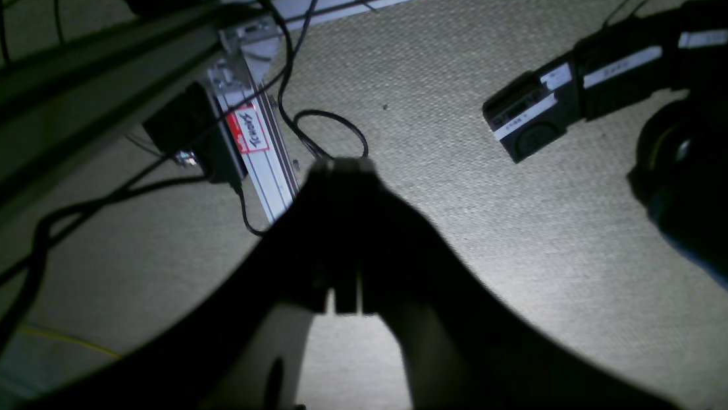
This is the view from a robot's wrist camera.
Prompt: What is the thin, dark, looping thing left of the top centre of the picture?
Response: A black cable

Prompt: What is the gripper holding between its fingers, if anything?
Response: Nothing visible

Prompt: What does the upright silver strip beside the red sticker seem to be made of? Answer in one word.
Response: Metal

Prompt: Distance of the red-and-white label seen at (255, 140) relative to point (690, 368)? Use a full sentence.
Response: Point (690, 368) and the red-and-white label seen at (255, 140) sit about 1378 mm from each other.

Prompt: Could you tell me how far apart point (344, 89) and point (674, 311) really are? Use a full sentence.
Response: Taking depth into account, point (344, 89) and point (674, 311) are 1003 mm apart.

